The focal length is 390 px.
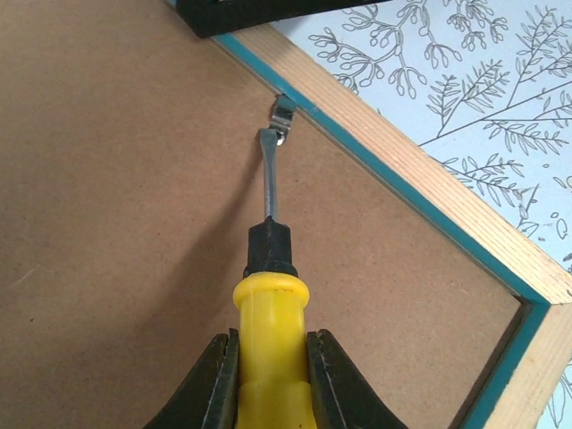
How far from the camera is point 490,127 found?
0.177 metres

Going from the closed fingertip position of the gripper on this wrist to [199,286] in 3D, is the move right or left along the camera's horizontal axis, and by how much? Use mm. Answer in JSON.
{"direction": "left", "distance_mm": 25}

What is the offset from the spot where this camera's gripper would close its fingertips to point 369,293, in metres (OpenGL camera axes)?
(0.033, 0.006, -0.044)

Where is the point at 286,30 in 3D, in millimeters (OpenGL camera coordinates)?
(0, 80, -169)

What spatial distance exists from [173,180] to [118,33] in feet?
0.206

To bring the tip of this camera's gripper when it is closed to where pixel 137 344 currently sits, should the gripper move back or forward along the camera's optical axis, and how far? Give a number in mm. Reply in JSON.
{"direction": "forward", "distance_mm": 24}

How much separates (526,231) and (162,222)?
0.489ft

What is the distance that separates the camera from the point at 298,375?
6.8cm

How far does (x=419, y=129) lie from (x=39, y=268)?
0.155 meters

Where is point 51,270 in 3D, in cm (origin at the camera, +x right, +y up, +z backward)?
(-7.5, -1.8, -11.9)

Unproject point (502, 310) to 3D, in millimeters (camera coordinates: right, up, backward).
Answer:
(81, -36, -148)

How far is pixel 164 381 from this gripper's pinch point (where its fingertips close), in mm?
45

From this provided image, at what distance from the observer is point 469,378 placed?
140 mm

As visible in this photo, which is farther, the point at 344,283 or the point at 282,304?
the point at 344,283

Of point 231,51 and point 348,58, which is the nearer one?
point 231,51

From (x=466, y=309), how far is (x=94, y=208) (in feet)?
0.450

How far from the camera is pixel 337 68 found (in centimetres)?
16.9

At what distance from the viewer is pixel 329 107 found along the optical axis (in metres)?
0.145

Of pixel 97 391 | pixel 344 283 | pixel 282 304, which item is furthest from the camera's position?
pixel 344 283

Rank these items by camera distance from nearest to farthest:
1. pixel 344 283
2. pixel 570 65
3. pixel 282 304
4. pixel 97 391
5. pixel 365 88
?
pixel 282 304 → pixel 97 391 → pixel 344 283 → pixel 365 88 → pixel 570 65

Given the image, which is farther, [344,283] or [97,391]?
[344,283]

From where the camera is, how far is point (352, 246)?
0.464 ft

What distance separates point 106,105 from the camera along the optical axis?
5.32 inches

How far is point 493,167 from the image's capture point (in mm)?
172

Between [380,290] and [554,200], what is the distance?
0.316 ft

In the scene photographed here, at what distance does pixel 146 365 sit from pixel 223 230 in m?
0.050

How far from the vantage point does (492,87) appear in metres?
0.182
